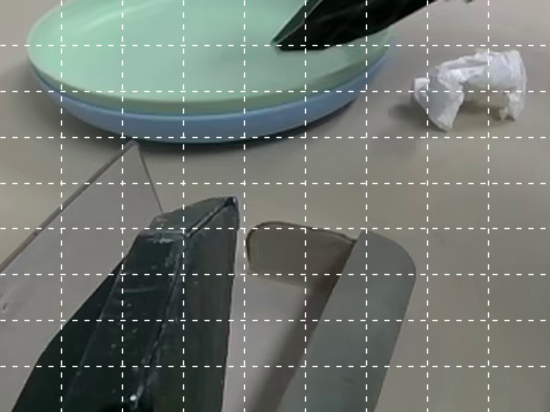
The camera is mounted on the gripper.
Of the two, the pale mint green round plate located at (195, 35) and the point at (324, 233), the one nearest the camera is the point at (324, 233).
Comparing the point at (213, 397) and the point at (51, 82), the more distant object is the point at (51, 82).
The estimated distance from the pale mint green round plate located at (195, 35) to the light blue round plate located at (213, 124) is 5 inches.
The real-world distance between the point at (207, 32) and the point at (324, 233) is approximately 9 inches.
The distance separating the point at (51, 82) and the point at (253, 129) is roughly 4 inches.
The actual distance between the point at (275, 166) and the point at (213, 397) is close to 8 inches.
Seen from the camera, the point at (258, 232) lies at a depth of 9 inches.
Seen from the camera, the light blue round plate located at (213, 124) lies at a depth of 12 inches.
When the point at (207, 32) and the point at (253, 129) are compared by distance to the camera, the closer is the point at (253, 129).
